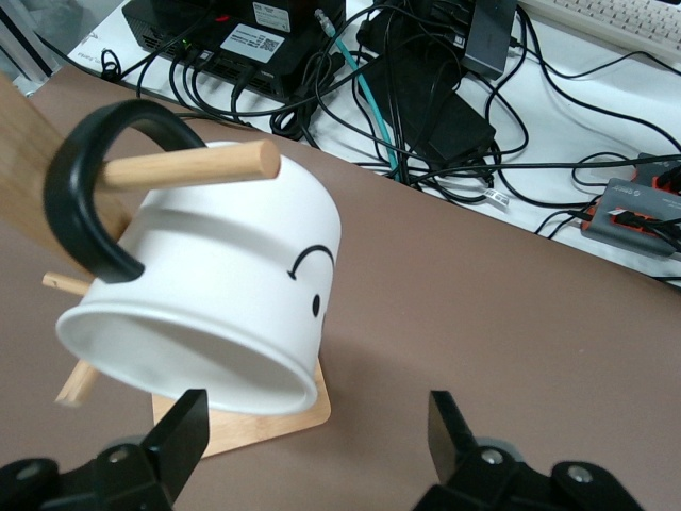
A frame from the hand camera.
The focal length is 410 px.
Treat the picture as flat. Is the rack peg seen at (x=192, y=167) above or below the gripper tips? above
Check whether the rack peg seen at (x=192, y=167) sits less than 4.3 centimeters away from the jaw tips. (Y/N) N
